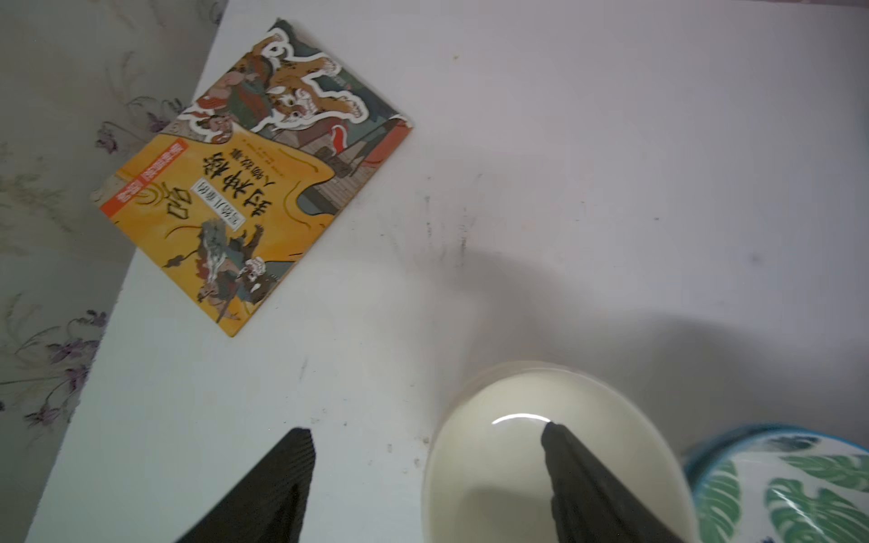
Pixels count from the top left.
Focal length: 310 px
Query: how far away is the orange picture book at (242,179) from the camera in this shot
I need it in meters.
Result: Roughly 0.269 m
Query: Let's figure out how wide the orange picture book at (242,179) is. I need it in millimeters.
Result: Roughly 228 mm
